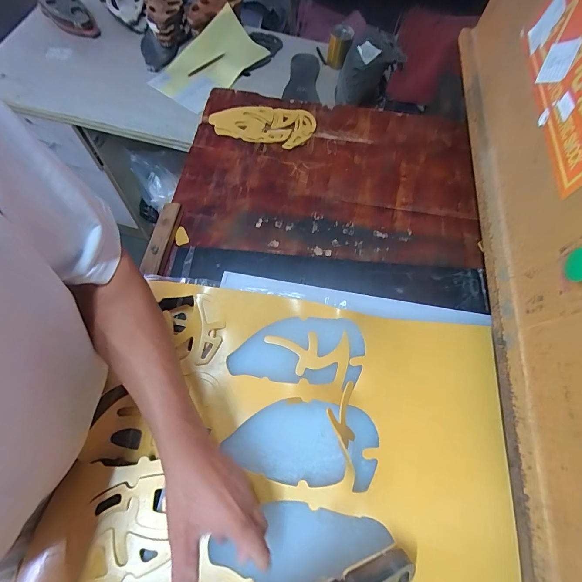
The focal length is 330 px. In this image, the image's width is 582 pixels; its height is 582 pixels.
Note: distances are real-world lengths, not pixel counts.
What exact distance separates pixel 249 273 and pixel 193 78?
2.639 ft

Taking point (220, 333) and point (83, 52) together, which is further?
point (83, 52)

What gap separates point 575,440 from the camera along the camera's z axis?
1.211ft

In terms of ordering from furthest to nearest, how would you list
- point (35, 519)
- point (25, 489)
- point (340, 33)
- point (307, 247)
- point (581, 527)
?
point (340, 33) > point (307, 247) > point (35, 519) > point (581, 527) > point (25, 489)

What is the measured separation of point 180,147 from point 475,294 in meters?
0.828

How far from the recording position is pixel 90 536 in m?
0.407

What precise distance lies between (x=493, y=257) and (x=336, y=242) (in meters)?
0.267

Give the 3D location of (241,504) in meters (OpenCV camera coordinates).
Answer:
(-0.052, 0.227, 0.352)

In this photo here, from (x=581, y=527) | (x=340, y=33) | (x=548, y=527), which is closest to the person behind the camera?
(x=581, y=527)

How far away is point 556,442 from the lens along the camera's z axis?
40.3 centimetres

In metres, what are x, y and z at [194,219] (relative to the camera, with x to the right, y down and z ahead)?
(-0.189, -0.140, 0.654)

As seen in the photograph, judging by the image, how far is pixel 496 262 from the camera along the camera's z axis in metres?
0.534

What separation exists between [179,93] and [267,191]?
1.899 feet

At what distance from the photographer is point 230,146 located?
73.9 cm

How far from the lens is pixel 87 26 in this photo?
107.8 centimetres

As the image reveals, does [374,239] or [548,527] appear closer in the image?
[548,527]

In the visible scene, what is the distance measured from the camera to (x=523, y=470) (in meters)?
0.415

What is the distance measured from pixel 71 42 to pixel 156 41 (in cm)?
28.8

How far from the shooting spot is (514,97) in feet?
2.034

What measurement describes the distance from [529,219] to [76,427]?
66.2 centimetres

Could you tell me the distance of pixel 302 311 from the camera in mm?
542

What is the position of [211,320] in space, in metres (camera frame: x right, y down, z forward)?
(-0.128, 0.048, 0.537)
